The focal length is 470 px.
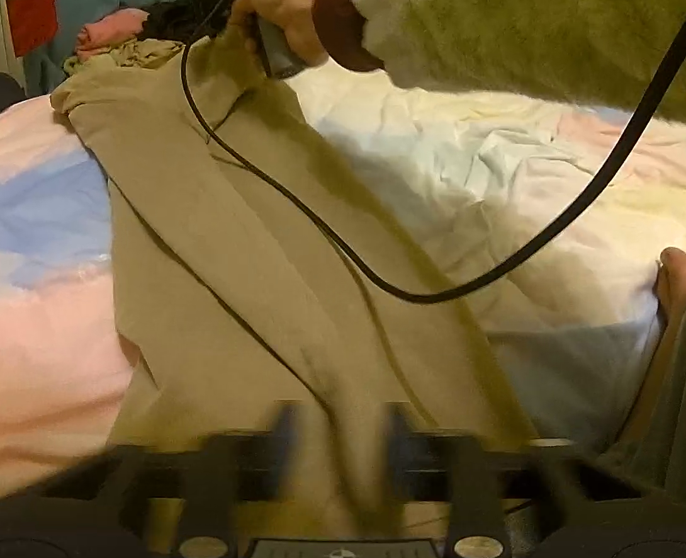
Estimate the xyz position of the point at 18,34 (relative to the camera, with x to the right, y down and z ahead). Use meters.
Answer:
(-0.878, -0.685, 0.939)

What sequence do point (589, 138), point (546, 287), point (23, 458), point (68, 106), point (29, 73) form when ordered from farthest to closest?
1. point (29, 73)
2. point (589, 138)
3. point (68, 106)
4. point (546, 287)
5. point (23, 458)

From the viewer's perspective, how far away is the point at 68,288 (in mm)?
276

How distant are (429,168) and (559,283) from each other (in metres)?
0.188

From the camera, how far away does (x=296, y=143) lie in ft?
1.339

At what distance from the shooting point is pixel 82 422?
0.207 m

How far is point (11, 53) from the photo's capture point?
3.077 feet

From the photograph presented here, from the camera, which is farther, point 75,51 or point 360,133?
point 75,51

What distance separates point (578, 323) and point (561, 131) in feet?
1.287

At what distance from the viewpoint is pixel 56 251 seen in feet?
0.990

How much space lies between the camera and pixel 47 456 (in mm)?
186

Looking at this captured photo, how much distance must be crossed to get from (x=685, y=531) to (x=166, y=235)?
0.305 m

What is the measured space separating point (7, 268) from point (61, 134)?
264mm

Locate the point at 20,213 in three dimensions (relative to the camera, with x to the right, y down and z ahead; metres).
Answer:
(-0.278, -0.061, 0.338)

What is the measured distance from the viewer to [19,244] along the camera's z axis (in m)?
0.305

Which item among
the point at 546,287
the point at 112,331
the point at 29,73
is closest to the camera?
the point at 112,331

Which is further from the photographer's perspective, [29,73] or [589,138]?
[29,73]

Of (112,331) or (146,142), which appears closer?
(112,331)

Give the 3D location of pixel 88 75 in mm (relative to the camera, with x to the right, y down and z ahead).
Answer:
(-318, -262, 495)

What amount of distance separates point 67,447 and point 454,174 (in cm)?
40.0

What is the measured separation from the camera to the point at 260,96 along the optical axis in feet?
1.503

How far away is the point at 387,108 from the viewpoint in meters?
0.591

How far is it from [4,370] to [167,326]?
107 millimetres
